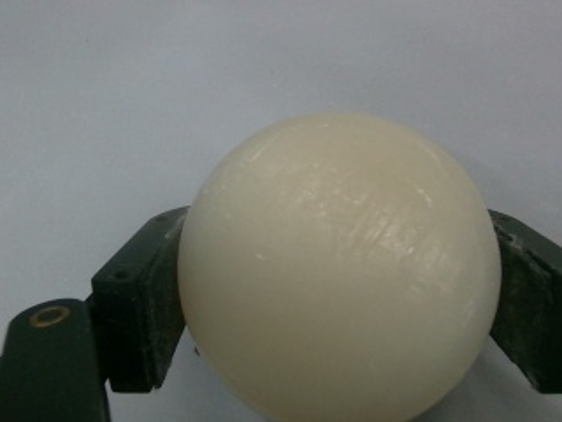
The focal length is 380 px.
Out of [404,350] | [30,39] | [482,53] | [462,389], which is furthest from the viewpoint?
[30,39]

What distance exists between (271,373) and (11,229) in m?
0.10

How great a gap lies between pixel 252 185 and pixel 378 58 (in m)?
0.07

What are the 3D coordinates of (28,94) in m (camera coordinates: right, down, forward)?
(-0.087, -0.041, 0.136)

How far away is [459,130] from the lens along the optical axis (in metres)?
0.11

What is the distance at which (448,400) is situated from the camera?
9.1 centimetres

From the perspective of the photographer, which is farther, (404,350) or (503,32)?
(503,32)

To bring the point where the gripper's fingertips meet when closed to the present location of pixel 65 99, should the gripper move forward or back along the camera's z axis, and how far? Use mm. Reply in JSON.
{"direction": "forward", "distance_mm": 21}

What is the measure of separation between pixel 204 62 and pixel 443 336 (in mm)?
110

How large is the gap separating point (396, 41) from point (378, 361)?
9.9cm

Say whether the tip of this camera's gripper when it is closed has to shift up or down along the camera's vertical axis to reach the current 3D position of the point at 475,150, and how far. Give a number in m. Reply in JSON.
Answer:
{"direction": "up", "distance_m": 0.024}

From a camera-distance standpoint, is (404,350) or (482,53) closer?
(404,350)

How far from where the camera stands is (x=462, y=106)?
0.11m

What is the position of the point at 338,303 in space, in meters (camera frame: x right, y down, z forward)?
(0.010, 0.016, 0.067)

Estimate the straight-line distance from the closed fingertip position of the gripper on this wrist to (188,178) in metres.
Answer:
0.04

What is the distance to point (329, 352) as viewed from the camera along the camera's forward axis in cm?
6.6

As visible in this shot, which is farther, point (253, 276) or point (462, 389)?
point (462, 389)

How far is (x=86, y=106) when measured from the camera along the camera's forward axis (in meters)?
0.13

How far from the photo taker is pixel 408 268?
0.217ft

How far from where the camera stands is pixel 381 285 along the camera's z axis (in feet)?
0.22

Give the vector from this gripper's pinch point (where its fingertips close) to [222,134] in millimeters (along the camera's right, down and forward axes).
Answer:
(-32, -30, 8)

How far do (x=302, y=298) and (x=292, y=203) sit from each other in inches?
0.68

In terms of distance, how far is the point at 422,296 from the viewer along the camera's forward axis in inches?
2.58

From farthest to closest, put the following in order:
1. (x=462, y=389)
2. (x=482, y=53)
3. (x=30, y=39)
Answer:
(x=30, y=39) > (x=482, y=53) > (x=462, y=389)

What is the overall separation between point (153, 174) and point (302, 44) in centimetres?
6.4

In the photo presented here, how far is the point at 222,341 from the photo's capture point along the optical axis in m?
0.07

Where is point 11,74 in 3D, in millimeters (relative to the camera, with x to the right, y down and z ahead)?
(-96, -48, 139)
